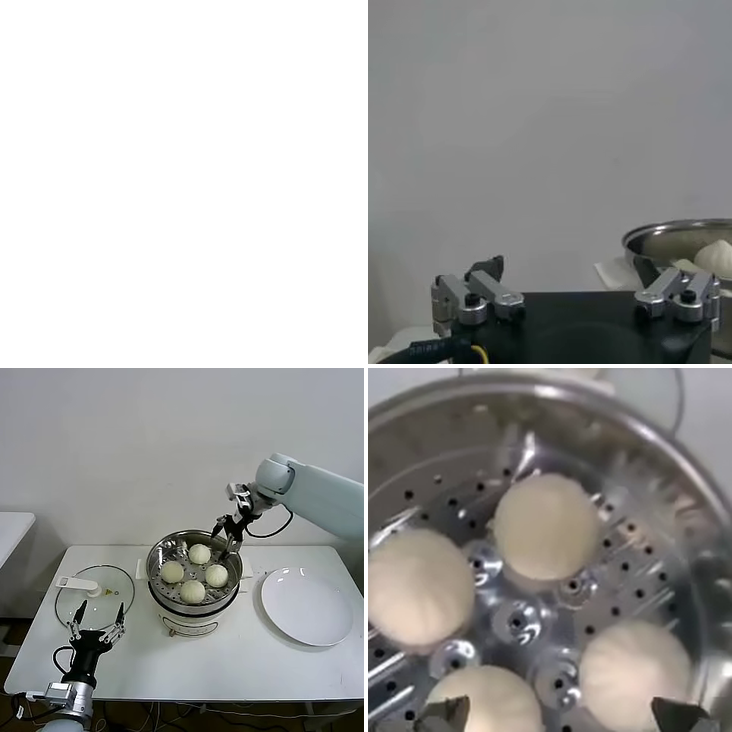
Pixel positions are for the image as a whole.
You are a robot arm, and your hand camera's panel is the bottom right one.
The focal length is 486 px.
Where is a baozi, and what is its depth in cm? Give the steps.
Location: (545, 526)
Endpoints: (514, 485), (578, 570)
Size in pixels = √((578 − 514)² + (570 − 485)²) = 106 px
Real size ≈ 7.6 cm
Distance = focal length × real size ÷ size in pixels = 486 × 7.6 ÷ 106 = 34.8 cm
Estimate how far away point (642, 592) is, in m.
0.367
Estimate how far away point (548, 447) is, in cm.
37.7
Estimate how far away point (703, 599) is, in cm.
35.8
